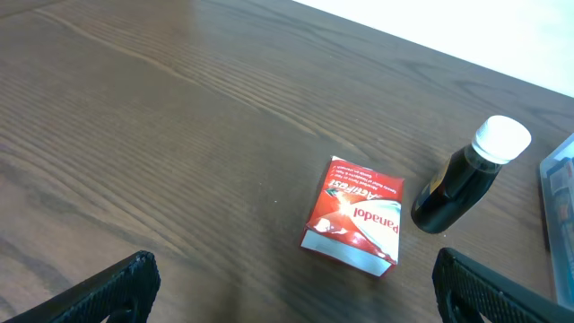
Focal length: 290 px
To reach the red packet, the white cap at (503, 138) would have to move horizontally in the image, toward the left.
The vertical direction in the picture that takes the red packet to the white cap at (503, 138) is up.
